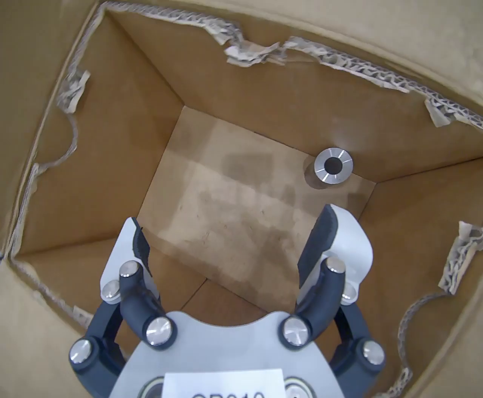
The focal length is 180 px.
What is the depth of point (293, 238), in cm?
24.6
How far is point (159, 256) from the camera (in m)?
0.28
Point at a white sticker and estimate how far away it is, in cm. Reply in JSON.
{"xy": [247, 383], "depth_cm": 5.0}
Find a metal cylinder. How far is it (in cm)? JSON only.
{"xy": [333, 166], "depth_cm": 19.9}
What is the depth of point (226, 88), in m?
0.18
